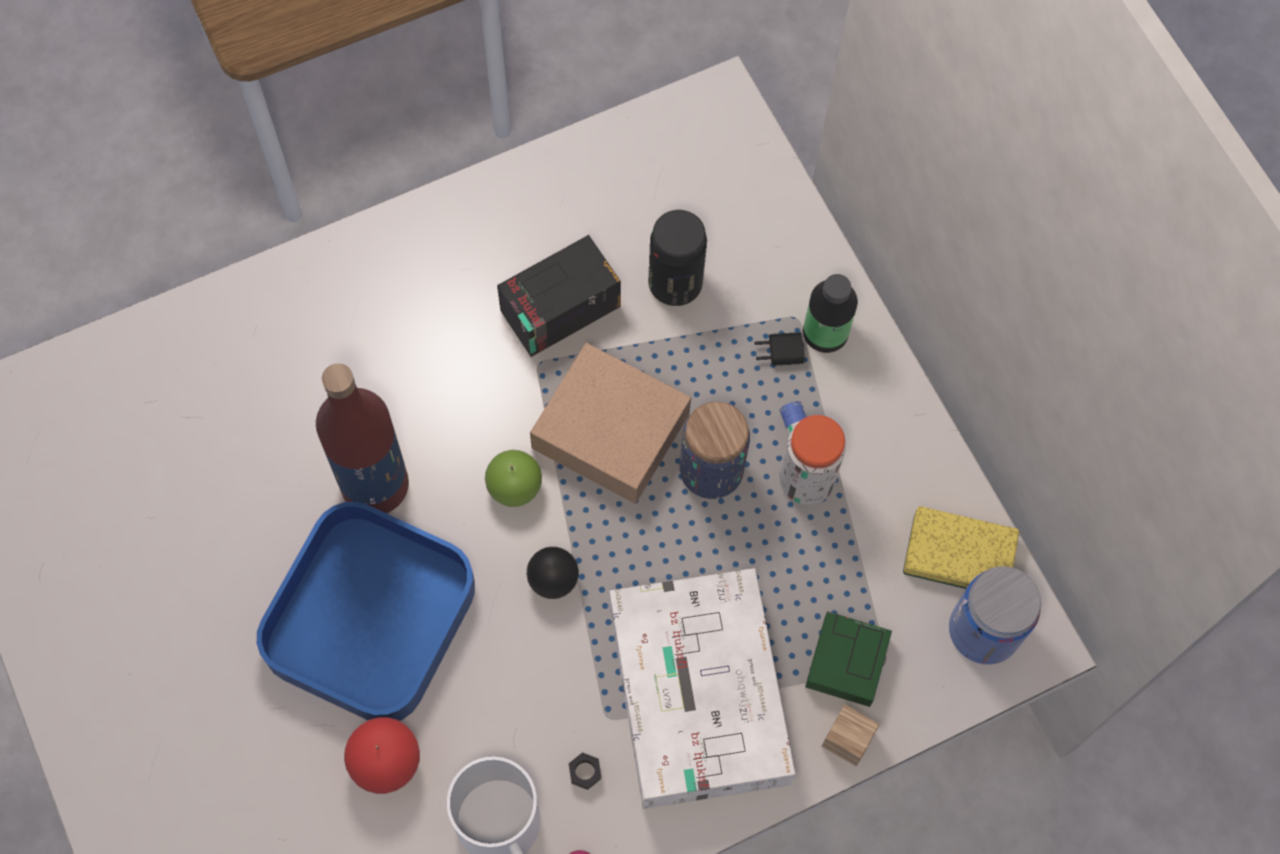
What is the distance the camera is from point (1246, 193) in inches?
63.54

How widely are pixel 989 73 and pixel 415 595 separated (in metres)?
0.84

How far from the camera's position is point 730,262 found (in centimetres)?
214.6

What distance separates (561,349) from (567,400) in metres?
0.10

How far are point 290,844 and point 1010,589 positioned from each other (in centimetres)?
78.6

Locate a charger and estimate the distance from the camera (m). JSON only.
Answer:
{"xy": [784, 349], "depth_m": 2.084}

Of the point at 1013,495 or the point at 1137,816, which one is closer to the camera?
the point at 1013,495

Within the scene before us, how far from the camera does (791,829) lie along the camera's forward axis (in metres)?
2.70

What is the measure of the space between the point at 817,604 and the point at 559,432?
338 mm

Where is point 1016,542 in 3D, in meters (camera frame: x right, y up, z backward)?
(0.410, -0.126, -1.999)

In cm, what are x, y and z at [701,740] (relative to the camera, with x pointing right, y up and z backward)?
(6.3, -32.1, -187.9)

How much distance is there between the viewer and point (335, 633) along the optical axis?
1973mm

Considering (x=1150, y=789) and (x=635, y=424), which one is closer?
(x=635, y=424)

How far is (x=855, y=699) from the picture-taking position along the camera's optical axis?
1942 mm

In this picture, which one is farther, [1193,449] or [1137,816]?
[1137,816]

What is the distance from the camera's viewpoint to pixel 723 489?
2.01 metres

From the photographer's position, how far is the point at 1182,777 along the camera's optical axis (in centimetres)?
274.0

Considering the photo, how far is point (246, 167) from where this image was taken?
309.5 cm
